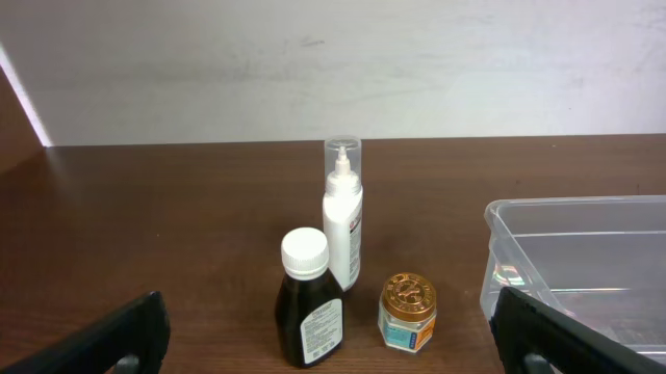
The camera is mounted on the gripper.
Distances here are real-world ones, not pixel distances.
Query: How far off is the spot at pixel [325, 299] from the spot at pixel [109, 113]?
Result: 63.3 cm
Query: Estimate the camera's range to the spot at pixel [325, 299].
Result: 22.7 cm from the camera.
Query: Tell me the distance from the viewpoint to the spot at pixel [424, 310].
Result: 24.3 cm, roughly.
